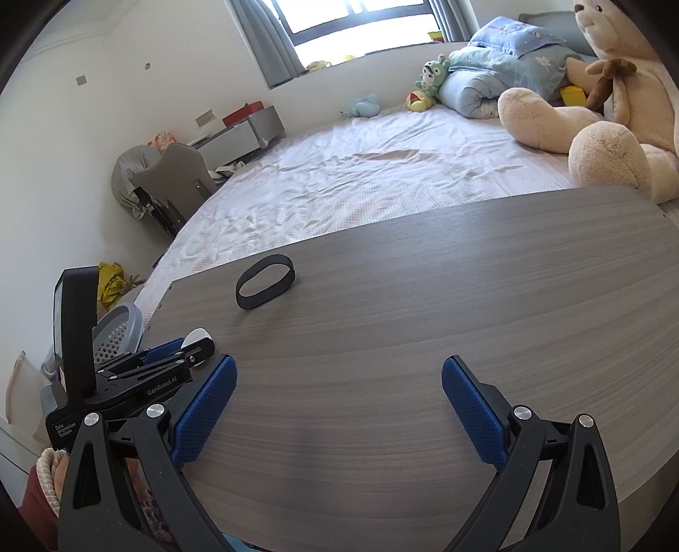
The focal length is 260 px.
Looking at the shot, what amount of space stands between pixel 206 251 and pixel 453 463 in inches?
28.93

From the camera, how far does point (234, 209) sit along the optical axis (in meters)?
0.82

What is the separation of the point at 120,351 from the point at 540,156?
3.184 ft

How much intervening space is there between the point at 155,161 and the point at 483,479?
6.266 ft

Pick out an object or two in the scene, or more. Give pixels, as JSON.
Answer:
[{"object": "lid", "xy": [197, 336]}]

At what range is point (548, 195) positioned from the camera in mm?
222

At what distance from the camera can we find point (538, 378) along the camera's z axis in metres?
0.12

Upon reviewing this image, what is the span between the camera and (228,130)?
3.826 ft

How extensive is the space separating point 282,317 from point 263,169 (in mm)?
1072

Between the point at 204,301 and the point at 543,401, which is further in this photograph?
the point at 204,301

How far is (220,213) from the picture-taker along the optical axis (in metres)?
0.86

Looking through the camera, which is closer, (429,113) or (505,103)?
(505,103)

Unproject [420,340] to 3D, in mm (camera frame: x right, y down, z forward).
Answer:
(56, 39, 172)

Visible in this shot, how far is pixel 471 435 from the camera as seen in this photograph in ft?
0.25

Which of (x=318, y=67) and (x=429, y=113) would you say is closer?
(x=429, y=113)

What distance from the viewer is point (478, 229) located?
0.23 m

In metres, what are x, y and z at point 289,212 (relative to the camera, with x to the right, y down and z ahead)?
(-0.127, -0.182, 0.633)

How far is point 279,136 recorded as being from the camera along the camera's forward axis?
1529mm
